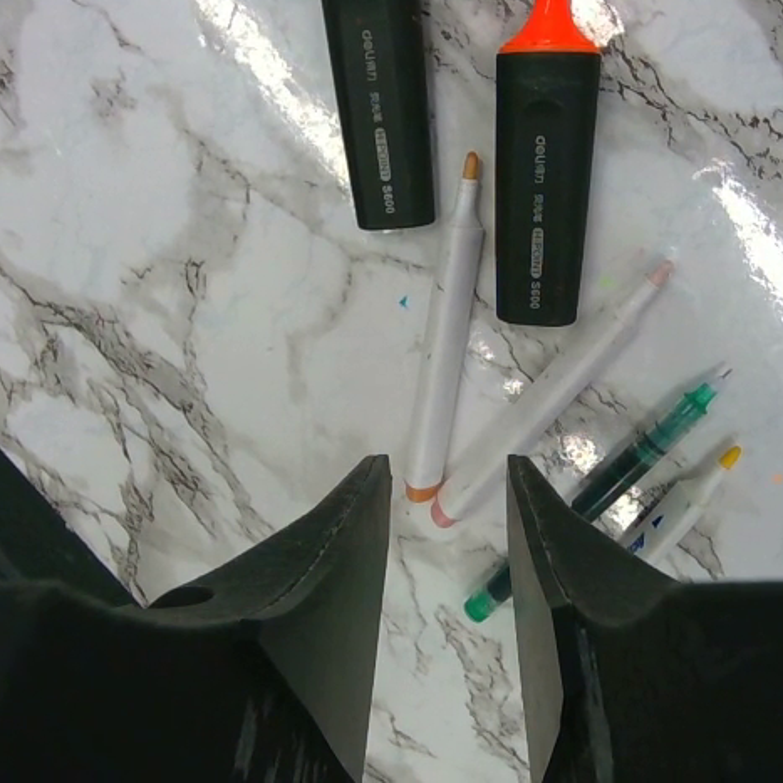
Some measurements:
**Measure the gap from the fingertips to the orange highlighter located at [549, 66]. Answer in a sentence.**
From the fingertips, the distance to the orange highlighter located at [549, 66] comes to 4.1 inches.

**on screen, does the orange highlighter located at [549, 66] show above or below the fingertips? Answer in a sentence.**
In the camera image, the orange highlighter located at [549, 66] is above the fingertips.

